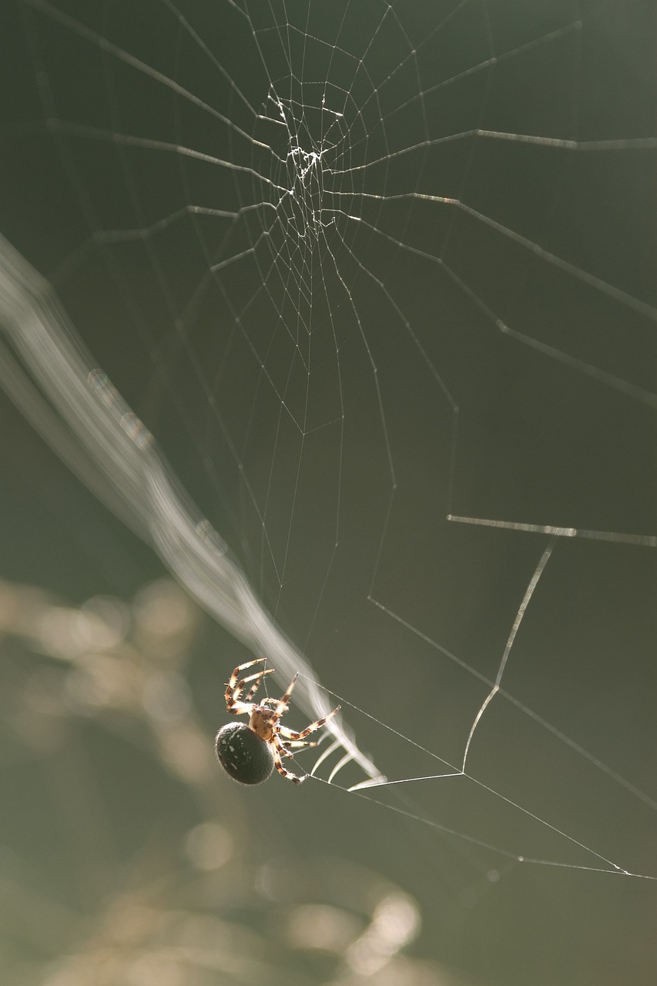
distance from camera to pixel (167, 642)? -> 21.8 cm
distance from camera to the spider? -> 21.2 cm
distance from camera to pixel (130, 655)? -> 21.5 cm
